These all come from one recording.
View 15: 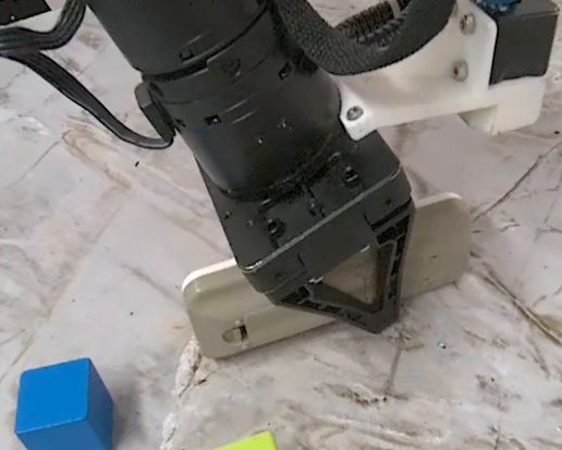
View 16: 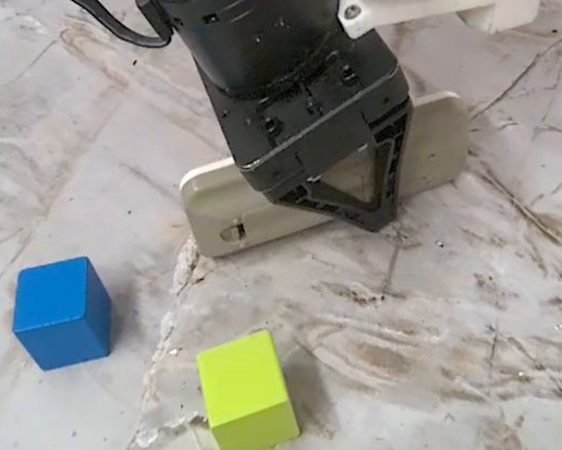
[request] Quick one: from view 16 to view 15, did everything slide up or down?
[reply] Down.
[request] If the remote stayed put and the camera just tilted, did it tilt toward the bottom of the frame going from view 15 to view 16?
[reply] Yes.
